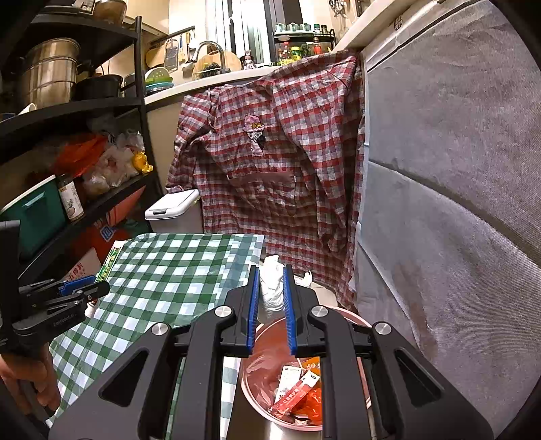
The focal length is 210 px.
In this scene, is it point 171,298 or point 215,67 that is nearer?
point 171,298

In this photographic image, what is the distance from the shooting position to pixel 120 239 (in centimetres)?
70.0

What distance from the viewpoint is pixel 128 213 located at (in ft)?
2.58

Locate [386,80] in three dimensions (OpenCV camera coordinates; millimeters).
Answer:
(193, -235, 246)

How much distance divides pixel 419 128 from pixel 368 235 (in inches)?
10.28

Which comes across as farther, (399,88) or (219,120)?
(219,120)

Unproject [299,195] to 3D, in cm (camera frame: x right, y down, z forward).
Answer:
(9.3, -8.4, 65.3)

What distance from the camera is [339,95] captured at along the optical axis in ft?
1.27

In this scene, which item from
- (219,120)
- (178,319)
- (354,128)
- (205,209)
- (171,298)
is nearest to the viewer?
(178,319)

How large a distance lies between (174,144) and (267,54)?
0.98 meters

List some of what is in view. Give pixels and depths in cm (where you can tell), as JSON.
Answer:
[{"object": "grey covered wall", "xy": [439, 202], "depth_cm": 17.7}, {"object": "pink bowl", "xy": [267, 358], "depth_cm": 37.2}, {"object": "crumpled white tissue", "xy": [272, 288], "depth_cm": 12.6}, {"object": "tube", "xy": [108, 262]}]

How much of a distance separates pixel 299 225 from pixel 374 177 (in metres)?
0.41

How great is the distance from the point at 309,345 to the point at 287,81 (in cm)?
62.5

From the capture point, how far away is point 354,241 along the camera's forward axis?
0.52 metres

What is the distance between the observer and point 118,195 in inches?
24.45

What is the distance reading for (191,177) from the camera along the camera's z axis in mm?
864

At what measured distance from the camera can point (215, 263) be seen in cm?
47.6

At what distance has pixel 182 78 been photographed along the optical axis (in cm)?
113.5
